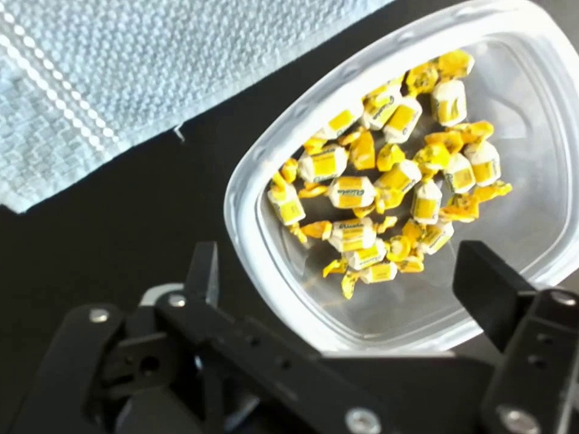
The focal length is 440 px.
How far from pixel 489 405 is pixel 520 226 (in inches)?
9.11

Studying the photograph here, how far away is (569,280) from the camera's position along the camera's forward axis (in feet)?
1.113

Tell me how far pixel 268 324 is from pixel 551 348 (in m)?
0.225

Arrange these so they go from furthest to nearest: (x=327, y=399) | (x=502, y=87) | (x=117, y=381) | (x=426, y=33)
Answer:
(x=502, y=87) → (x=426, y=33) → (x=117, y=381) → (x=327, y=399)

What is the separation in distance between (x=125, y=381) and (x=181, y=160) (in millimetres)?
148

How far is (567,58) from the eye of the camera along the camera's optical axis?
0.671 ft

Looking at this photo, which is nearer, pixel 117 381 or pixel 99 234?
pixel 117 381

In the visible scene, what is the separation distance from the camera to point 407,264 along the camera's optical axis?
28.4 centimetres

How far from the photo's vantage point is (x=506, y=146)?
266 mm

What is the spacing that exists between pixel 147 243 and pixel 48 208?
57mm

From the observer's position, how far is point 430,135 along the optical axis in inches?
9.93

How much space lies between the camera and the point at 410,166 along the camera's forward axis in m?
0.248

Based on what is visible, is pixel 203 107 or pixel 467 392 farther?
pixel 203 107

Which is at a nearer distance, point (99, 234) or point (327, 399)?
point (327, 399)

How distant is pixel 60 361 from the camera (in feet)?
0.291

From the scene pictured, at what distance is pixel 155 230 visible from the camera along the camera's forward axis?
0.253 metres

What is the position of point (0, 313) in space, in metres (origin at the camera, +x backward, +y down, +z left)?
(-0.258, 0.059, 0.177)

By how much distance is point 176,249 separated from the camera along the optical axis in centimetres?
26.1

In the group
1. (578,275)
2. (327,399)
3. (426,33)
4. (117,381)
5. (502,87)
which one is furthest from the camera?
(578,275)

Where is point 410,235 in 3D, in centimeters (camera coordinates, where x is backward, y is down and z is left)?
(-27.6, 1.2, -7.3)

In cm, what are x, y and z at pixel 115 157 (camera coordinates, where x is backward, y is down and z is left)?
(-22.9, -3.2, 9.2)

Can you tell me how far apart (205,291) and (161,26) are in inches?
5.39

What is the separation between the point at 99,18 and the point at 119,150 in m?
0.063
